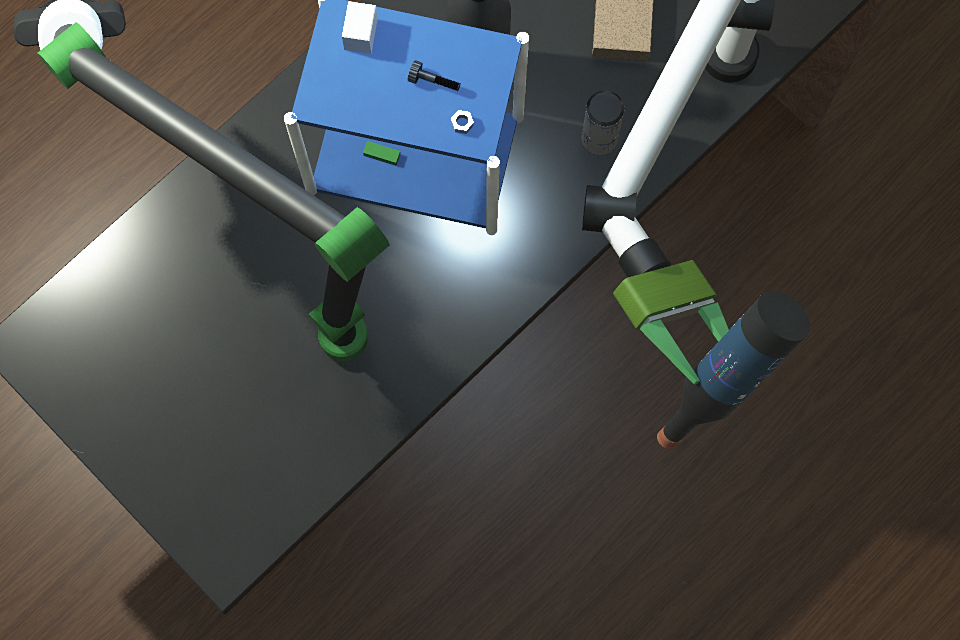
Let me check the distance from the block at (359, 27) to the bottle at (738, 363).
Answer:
0.65 m.
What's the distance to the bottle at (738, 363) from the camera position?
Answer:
2.28 m.
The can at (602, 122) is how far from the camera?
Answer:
2.51 m.
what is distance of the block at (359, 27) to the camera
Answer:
2.32 m.
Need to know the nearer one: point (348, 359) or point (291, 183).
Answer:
Point (291, 183).
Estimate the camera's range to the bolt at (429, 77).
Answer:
2.33 m.
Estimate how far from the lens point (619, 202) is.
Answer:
2.43 m.
